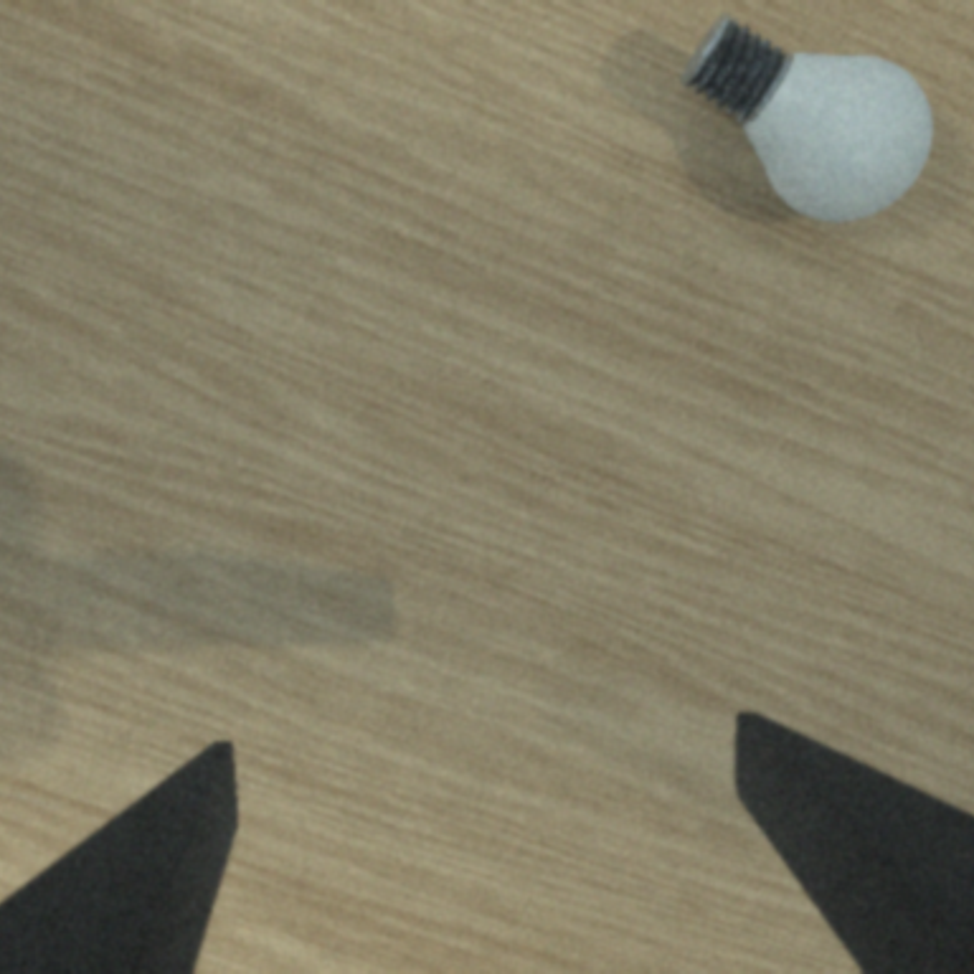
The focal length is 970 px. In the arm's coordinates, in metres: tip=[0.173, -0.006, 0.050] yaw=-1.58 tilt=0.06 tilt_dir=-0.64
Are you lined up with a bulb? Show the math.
Bulb: pixel (818, 120)
Going straight down, the gripper lands at: (448, 639)
Gap right in the image ≈ 0.064 m
Gap up in the image ≈ 0.093 m
Image right, in the arm's axes = (cos(yaw), sin(yaw)) = (cos(-1.58), sin(-1.58)) = (-0.009, -1.000)
Image up, in the arm's axes = (-sin(yaw), cos(yaw)) = (1.000, -0.009)
Move = gap right · image right + gap up · image up = 0.064 · (-0.009, -1.000) + 0.093 · (1.000, -0.009) = (0.092, -0.065) m
New position = tip + move = (0.173, -0.006) + (0.092, -0.065) = (0.265, -0.071) m
Length of the move = √(0.092² + (-0.065)²) = 0.113 m
Lined up (within 0.02 m)? 0.113 ≥ 0.02, so no
